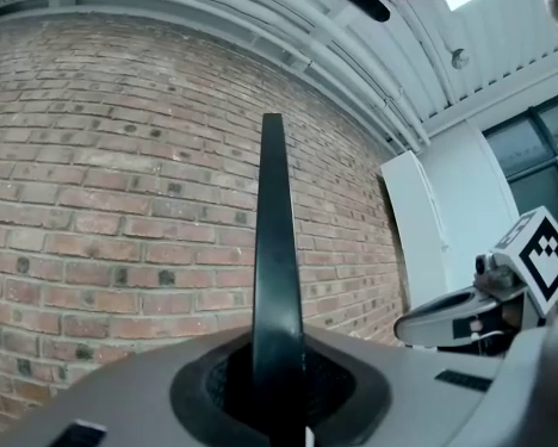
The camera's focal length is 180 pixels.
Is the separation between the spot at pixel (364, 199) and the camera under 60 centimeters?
no
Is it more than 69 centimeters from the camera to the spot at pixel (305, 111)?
yes
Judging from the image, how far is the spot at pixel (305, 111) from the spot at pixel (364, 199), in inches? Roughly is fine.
25 inches
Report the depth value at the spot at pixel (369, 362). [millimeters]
52 millimeters
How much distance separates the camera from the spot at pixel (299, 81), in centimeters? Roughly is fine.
114 centimeters
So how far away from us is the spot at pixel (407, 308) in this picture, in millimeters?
1049 millimeters
